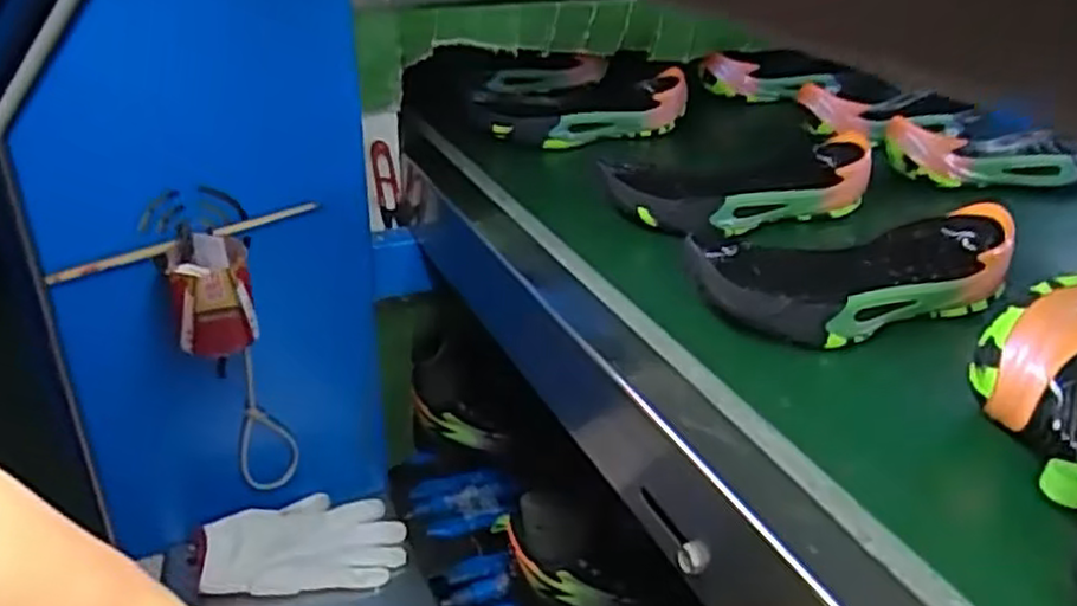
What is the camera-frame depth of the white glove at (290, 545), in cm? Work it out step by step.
Opposite edges: (203, 553), (406, 535)
Physical span across the line of sight ≈ 20.5 cm
Span in the image = √((406 − 203)² + (553 − 535)²) = 204 px
Focal length ≈ 860 px
Distance = focal length × physical span ÷ span in the image = 860 × 20.5 ÷ 204 = 86.4 cm
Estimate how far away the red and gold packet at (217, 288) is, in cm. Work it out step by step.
Opposite edges: (197, 232), (216, 359)
Physical span across the line of sight ≈ 11.2 cm
Span in the image = √((216 − 197)² + (359 − 232)²) = 128 px
Distance = focal length × physical span ÷ span in the image = 860 × 11.2 ÷ 128 = 75.2 cm
